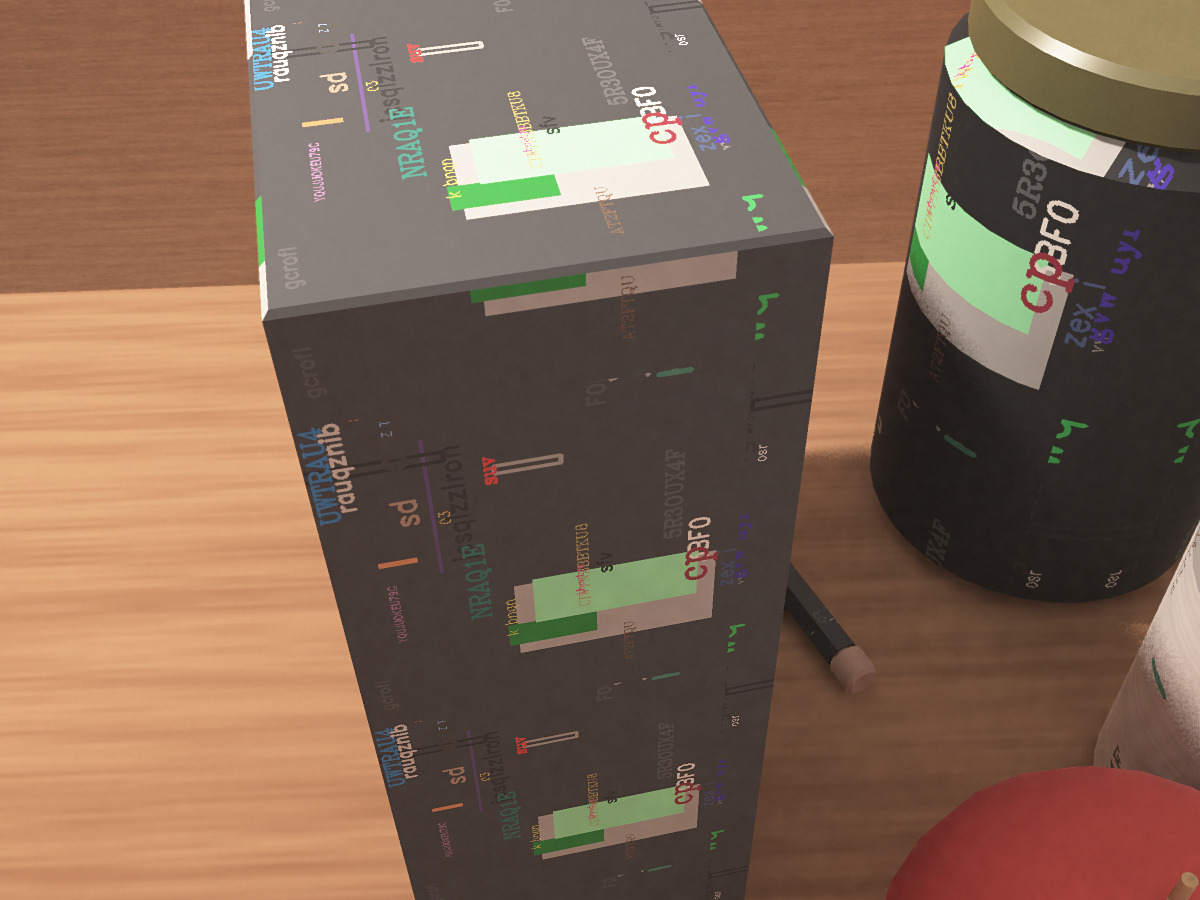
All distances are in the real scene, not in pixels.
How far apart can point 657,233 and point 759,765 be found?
11.3cm

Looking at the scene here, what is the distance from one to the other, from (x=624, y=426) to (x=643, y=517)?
0.69 inches

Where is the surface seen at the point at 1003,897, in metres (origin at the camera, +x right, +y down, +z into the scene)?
(0.066, 0.073, 0.215)

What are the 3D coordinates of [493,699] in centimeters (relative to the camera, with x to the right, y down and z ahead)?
(-1.6, 3.7, 19.3)

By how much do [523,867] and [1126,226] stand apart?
16.7 cm

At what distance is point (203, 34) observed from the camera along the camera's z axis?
239.5 cm

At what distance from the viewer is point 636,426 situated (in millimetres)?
159

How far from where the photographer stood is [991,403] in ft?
0.990

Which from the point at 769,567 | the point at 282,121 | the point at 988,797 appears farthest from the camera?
the point at 988,797

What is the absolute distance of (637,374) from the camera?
0.153m

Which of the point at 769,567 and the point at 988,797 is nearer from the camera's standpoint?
the point at 769,567

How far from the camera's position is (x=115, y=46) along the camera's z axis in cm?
237.0

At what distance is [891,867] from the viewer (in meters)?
0.294

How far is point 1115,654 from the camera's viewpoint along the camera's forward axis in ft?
1.092

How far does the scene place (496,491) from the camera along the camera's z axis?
0.162m

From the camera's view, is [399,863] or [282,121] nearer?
[282,121]

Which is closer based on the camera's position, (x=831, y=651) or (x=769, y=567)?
(x=769, y=567)

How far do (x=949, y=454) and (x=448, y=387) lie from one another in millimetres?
201

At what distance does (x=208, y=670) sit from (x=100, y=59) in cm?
228.2

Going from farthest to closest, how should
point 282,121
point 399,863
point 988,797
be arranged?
point 399,863 > point 988,797 > point 282,121

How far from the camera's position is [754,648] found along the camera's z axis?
0.198 m

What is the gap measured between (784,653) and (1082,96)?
0.504 ft

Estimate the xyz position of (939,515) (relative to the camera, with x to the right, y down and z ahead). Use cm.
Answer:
(8.7, 1.7, 33.6)
